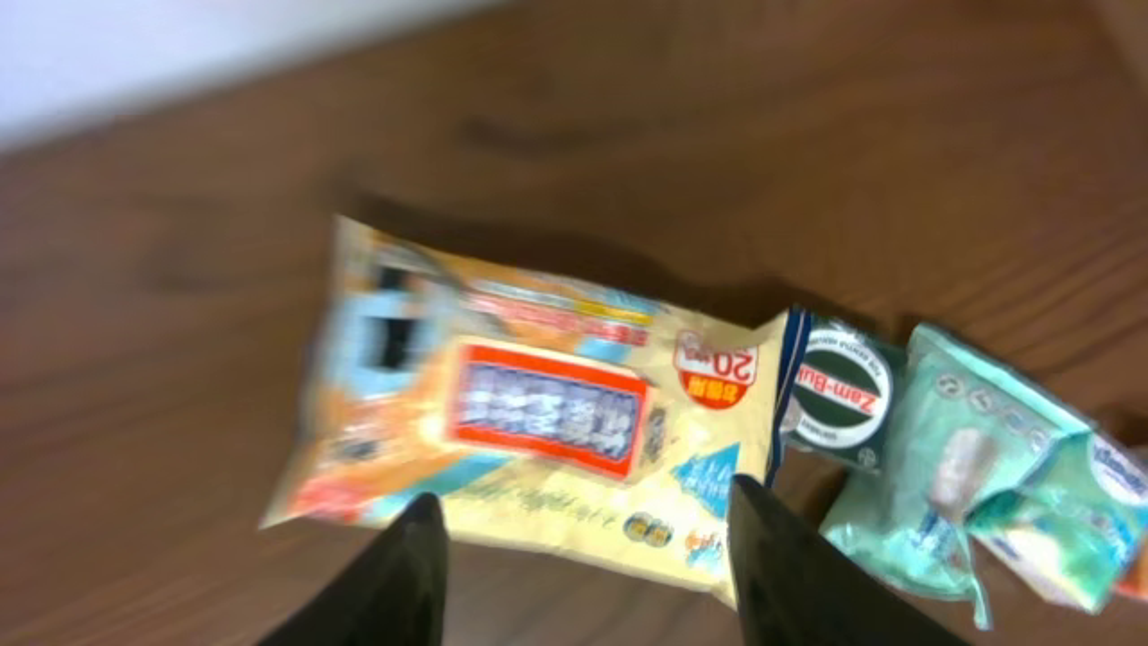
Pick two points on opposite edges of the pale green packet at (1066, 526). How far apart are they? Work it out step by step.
Real size ≈ 7.6 cm
Edges: (1022, 577), (1128, 456)
Size in pixels = sqrt((1128 - 1022)^2 + (577 - 456)^2) = 161 px
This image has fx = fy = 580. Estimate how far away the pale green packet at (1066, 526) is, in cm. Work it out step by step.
Depth = focal length * real size / size in pixels = 580 * 7.6 / 161 = 27.4 cm
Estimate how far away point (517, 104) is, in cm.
32.6
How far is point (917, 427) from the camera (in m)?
0.28
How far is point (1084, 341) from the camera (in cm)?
32.3
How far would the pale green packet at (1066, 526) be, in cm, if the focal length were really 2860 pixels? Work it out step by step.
Depth = focal length * real size / size in pixels = 2860 * 7.6 / 161 = 135.0 cm
